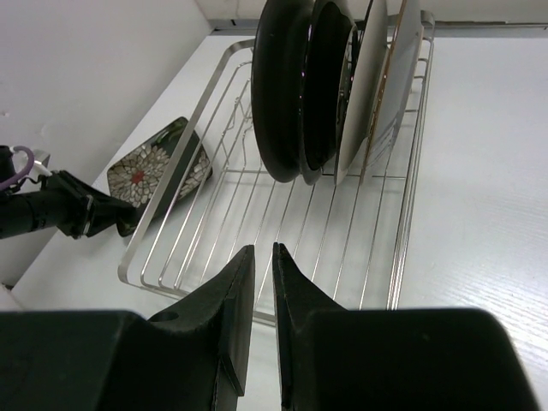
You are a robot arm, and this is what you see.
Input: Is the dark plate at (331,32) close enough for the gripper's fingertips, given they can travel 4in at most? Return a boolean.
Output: false
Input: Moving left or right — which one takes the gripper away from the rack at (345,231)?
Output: left
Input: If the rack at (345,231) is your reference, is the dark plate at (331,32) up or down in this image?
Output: up
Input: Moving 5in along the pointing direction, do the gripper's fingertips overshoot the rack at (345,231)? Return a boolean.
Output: false
